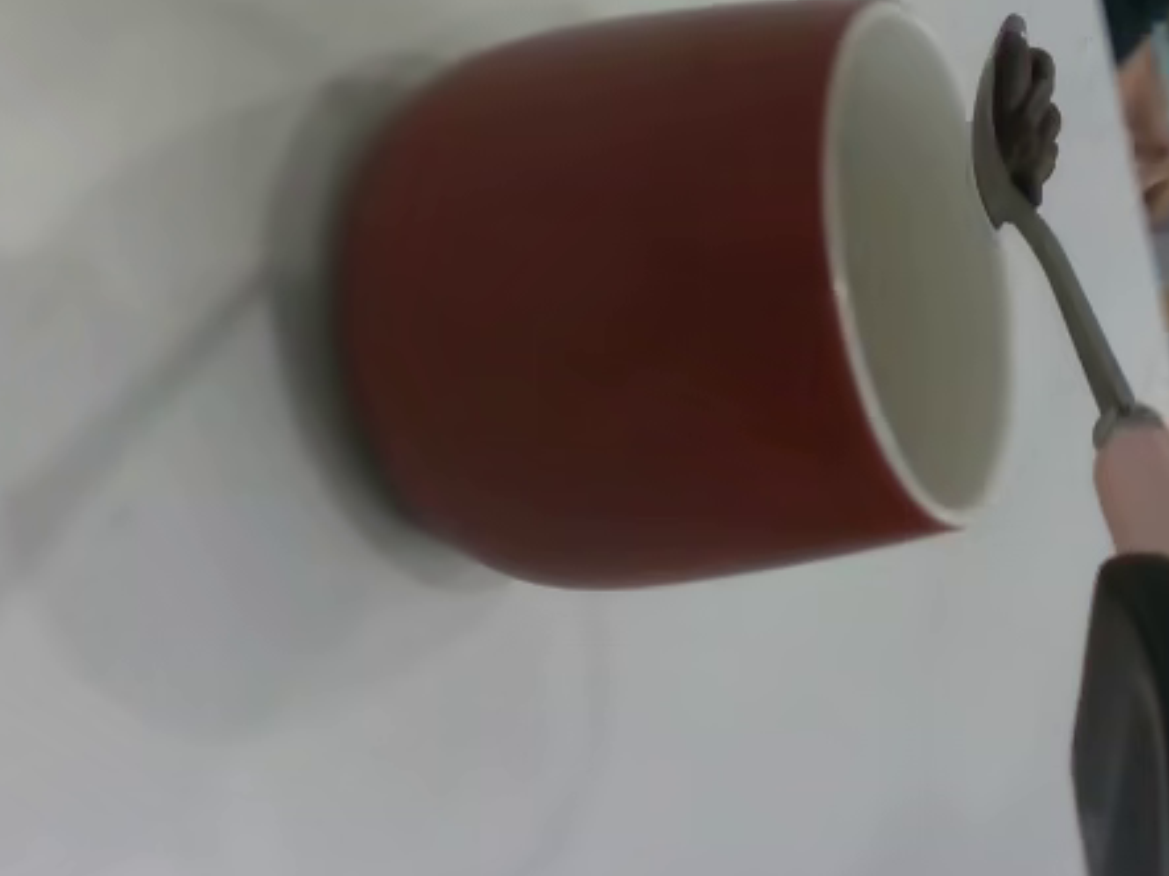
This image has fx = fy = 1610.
Q: Before the grasp: does the red cup located at (x=671, y=283) fit within a 8 cm grip aperture? Write 1 for yes and 0 for no.
A: 0
Q: how far away is the red cup located at (x=671, y=283) from the camera in this shot
Round it.
A: 22 cm.
